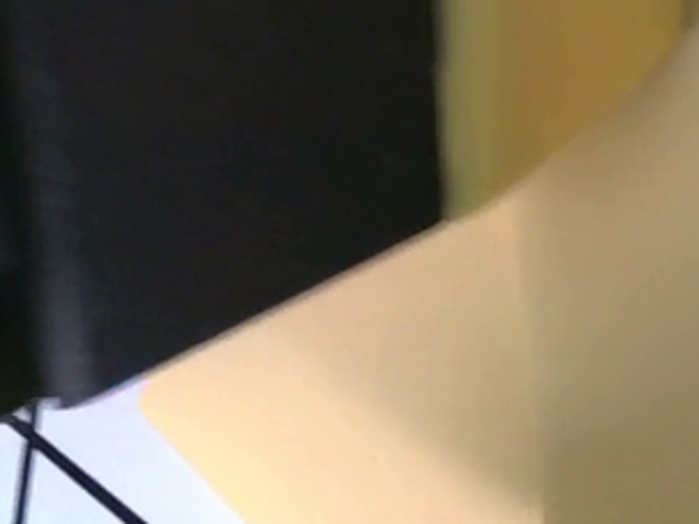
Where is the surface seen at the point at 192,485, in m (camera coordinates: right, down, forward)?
(-0.027, 0.039, 0.154)

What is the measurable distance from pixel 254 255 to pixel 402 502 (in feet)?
0.23

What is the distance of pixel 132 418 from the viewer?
0.16m

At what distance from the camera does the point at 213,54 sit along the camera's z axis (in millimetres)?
65

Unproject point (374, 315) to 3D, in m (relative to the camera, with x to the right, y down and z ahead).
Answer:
(0.003, 0.007, 0.128)

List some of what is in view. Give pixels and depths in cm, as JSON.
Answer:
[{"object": "blurred black housing", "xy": [164, 35], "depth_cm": 6.4}]

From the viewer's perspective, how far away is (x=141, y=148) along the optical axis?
0.07m

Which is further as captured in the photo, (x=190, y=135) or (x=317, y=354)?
(x=317, y=354)

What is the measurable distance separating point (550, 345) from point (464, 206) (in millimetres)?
46

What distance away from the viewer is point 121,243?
6.7cm

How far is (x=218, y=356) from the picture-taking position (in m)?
0.15

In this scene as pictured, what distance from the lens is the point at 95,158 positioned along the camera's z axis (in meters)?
0.07

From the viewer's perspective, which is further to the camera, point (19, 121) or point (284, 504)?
point (284, 504)

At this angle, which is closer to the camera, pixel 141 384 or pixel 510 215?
pixel 510 215

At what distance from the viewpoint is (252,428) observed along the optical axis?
0.14 meters

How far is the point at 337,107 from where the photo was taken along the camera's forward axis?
6.8 cm
